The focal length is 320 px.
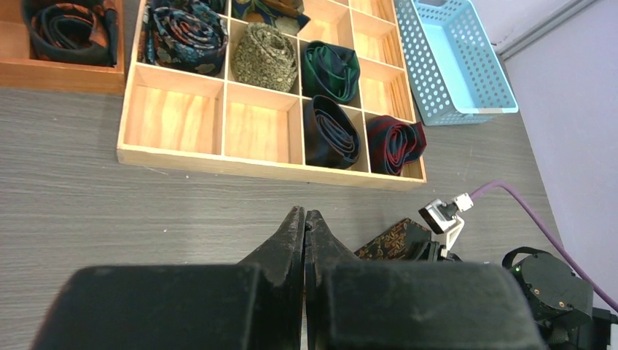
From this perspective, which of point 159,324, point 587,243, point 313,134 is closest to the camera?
point 159,324

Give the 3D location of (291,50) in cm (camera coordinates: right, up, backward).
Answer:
(-2.4, 18.3, -45.5)

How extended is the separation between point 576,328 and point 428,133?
0.39 metres

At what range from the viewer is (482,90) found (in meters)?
0.71

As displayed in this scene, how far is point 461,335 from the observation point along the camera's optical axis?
0.03 m

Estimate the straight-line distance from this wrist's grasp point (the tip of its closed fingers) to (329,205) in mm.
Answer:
331

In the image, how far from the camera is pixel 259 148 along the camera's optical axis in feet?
1.49

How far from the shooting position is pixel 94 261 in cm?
33.3

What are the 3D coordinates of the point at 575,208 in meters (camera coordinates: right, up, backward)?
(0.603, -0.070, -0.703)

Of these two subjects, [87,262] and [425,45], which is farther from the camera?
[425,45]

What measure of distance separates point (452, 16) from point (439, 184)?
0.43 metres

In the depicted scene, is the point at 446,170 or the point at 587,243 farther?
the point at 587,243

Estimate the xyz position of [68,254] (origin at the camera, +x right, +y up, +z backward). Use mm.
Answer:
(-251, -81, -326)

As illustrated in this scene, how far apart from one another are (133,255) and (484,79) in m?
0.75

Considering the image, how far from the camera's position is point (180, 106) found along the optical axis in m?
0.42

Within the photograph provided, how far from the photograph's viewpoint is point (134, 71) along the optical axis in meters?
0.37

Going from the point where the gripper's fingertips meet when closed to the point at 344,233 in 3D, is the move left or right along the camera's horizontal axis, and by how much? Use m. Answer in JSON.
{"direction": "right", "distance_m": 0.056}

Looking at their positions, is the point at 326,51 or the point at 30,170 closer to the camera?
the point at 30,170

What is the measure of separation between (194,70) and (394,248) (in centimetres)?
37.7

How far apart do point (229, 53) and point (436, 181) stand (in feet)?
1.41

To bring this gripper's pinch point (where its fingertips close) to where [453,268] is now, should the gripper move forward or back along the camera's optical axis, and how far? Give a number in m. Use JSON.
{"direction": "back", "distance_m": 0.115}

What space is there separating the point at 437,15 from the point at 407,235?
1.815 ft

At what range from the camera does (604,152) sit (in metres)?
0.67

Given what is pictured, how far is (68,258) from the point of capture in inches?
12.78

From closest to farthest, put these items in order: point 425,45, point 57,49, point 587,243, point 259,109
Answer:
1. point 57,49
2. point 259,109
3. point 425,45
4. point 587,243

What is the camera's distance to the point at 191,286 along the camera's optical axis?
0.03 m

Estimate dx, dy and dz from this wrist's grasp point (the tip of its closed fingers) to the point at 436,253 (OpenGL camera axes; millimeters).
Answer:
(152, -72, -219)
